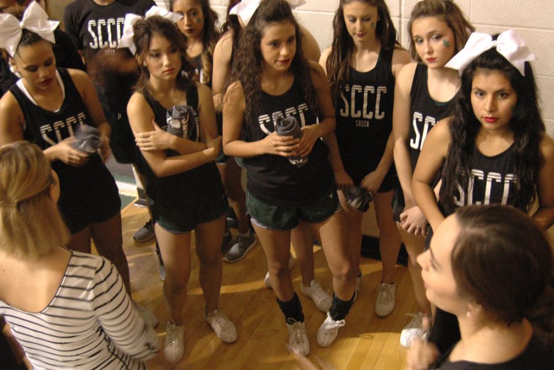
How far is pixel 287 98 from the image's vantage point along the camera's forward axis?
6.82 ft

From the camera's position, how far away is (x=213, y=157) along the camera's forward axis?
2.23 m

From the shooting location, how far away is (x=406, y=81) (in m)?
2.09

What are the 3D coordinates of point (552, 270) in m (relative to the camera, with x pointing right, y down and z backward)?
(0.55, 0.17, -1.05)

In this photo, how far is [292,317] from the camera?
2.55 meters

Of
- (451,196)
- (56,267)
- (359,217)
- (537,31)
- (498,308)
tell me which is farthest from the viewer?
(359,217)

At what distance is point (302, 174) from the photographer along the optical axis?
2.13m

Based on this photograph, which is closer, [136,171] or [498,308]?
[498,308]

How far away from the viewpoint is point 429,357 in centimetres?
133

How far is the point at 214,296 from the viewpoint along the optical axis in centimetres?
266

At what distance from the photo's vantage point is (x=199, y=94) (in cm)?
220

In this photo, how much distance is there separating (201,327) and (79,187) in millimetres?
999

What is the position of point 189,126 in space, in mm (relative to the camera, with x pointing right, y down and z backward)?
(-359, -238, -2160)

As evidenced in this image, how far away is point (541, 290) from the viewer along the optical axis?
1.04 metres

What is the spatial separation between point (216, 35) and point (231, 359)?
162cm

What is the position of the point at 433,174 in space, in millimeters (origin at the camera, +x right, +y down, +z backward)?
(583, -40, -1972)

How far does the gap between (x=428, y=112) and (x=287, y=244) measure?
2.68 feet

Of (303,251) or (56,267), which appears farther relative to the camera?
(303,251)

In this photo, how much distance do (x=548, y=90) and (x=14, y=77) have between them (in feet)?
8.27

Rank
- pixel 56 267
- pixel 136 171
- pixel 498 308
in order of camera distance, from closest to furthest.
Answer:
pixel 498 308 → pixel 56 267 → pixel 136 171

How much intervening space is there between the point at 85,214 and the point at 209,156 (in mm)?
623

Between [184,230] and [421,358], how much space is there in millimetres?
1259

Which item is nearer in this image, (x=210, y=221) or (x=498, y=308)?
(x=498, y=308)
